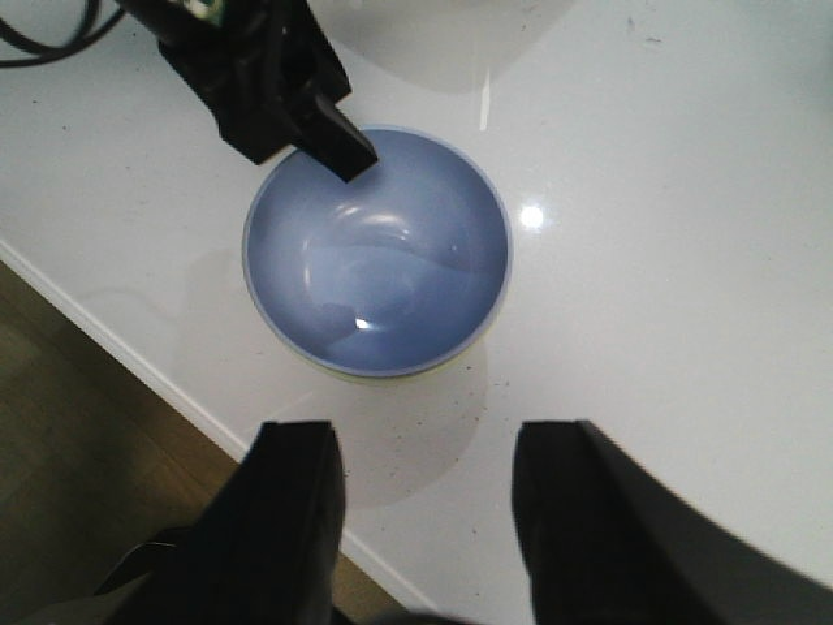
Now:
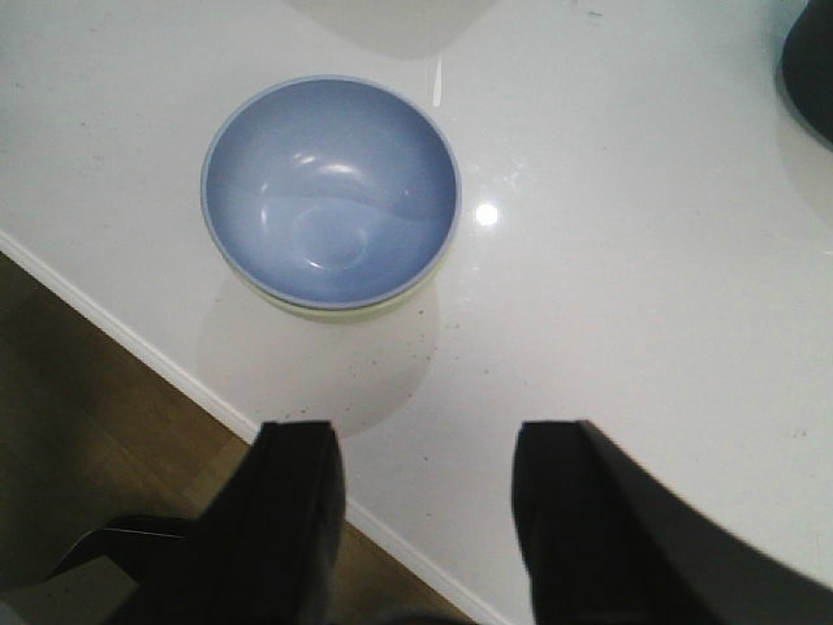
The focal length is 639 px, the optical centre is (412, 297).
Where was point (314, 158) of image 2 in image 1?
[358, 208]
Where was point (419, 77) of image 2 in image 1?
[466, 110]
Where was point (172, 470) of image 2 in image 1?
[217, 483]
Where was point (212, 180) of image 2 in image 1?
[255, 239]
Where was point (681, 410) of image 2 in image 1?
[752, 482]
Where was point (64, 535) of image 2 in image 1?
[113, 545]
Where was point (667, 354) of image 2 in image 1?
[736, 419]
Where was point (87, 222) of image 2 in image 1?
[131, 270]
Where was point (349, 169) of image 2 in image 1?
[394, 219]
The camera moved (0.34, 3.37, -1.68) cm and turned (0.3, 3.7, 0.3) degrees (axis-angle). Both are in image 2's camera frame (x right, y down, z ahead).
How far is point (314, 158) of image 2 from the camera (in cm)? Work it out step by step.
Match in image 1: (358, 208)
Lens distortion: small
Corrected for the turn = (358, 208) rotated by (-0.3, -3.7, -0.3) degrees = (316, 211)
Disparity in y = 211 - 158 = 53 px
Pixels from centre = 211 - 297 = -86 px
Depth = (focal length · move down - pixels from centre · move ahead) / disparity = (639 · 3.37 - (-86) · (-1.68)) / 53 = (2153.43 - 144.48) / 53 = 2008.95 / 53 = 37.9 cm
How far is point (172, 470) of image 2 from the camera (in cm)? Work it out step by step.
Match in image 1: (217, 483)
Lens distortion: small
Corrected for the turn = (217, 483) rotated by (-0.3, -3.7, -0.3) degrees = (172, 492)
Disparity in y = 492 - 470 = 22 px
Pixels from centre = 492 - 297 = 195 px
Depth = (focal length · move down - pixels from centre · move ahead) / disparity = (639 · 3.37 - 195 · (-1.68)) / 22 = (2153.43 - (-327.6)) / 22 = 2481.03 / 22 = 112.8 cm
